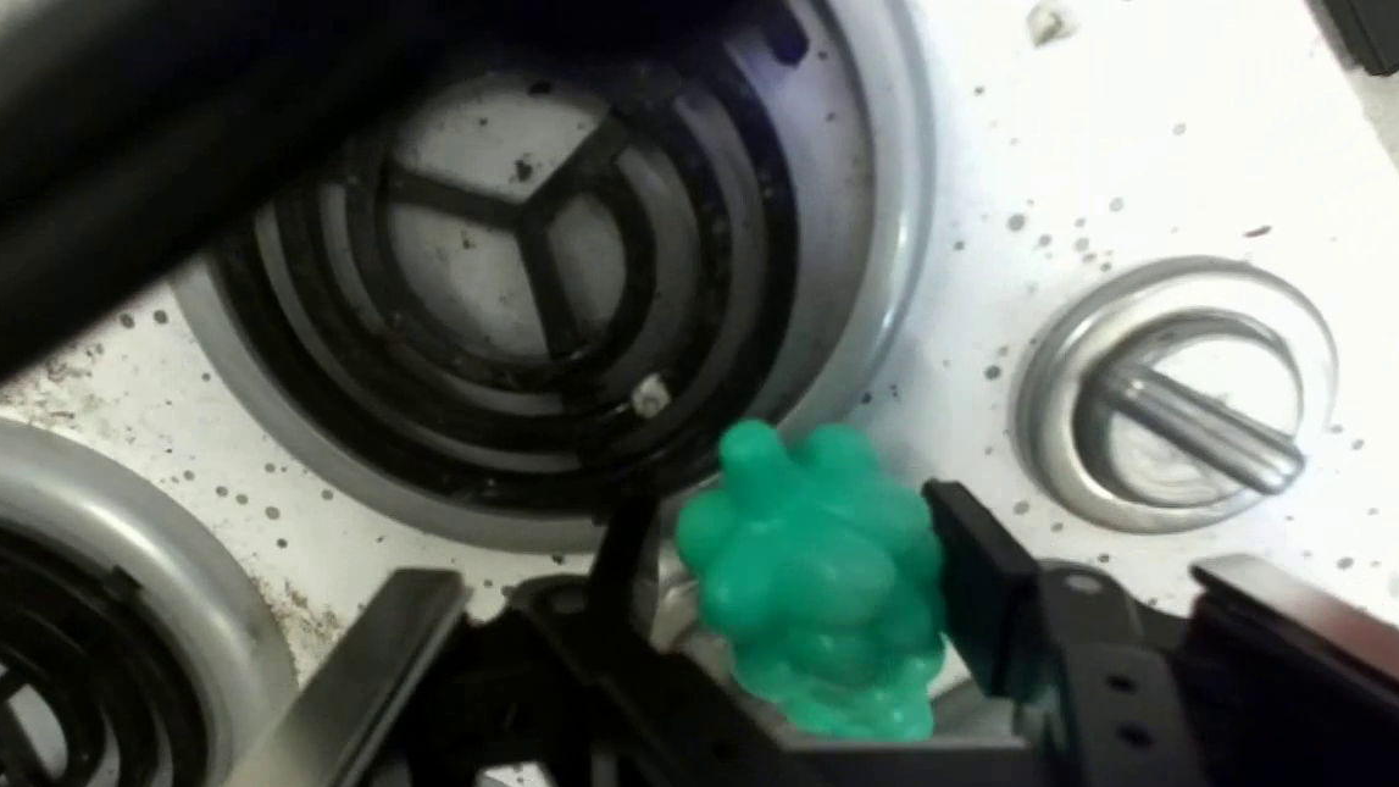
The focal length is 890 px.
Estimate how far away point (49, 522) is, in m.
0.182
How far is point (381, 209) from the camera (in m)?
0.156
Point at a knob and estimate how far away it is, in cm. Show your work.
Pixel: (1180, 373)
Edges: (1129, 272), (1223, 518)
Apparent span = √((1223 - 1129)² + (518 - 272)²) = 263 px
Real span ≈ 4.8 cm
Depth = focal length · real span / apparent span = 890 · 4.8 / 263 = 16.2 cm
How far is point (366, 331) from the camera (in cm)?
16.3
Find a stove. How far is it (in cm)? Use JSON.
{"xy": [79, 669], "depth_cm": 19.0}
